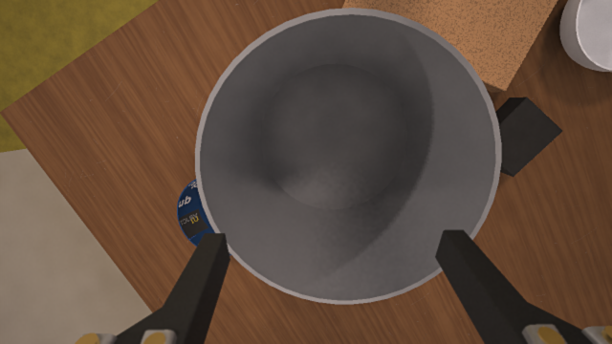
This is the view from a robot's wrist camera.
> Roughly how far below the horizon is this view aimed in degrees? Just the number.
75
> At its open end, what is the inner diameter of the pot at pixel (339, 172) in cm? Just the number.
17.0
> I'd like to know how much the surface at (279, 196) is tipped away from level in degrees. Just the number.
88
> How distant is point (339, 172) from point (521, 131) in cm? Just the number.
18.6
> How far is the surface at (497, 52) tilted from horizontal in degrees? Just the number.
0
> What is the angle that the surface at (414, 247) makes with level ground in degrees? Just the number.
89
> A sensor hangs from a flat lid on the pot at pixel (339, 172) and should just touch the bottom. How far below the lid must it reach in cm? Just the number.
15.1
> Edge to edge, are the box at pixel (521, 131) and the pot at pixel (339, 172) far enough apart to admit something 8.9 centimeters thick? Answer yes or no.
No
